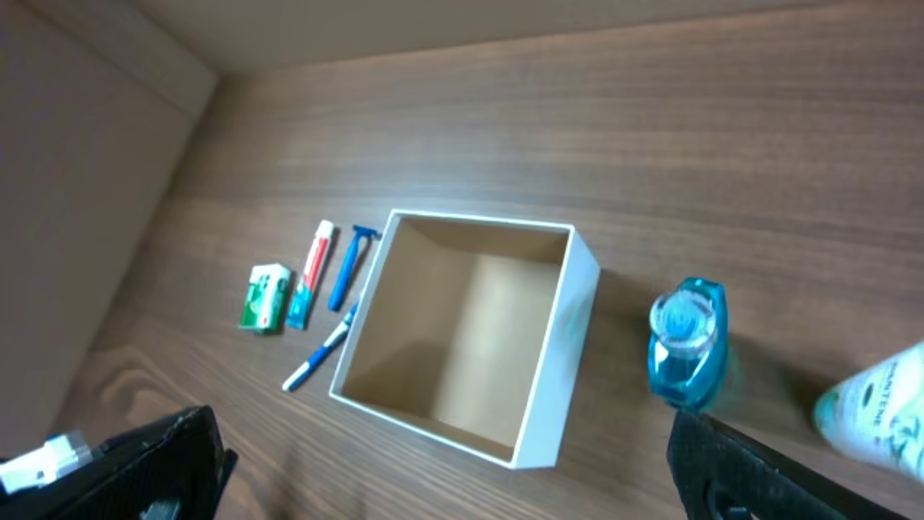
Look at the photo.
Q1. After img = np.fliplr(img), which side of the white bottle near (881, 412) is the blue bottle near (683, 340) on, right or left?
A1. right

Q2. Looking at this photo, which side of the blue bottle near (683, 340) holds the white bottle near (881, 412), right or left?
A2. right

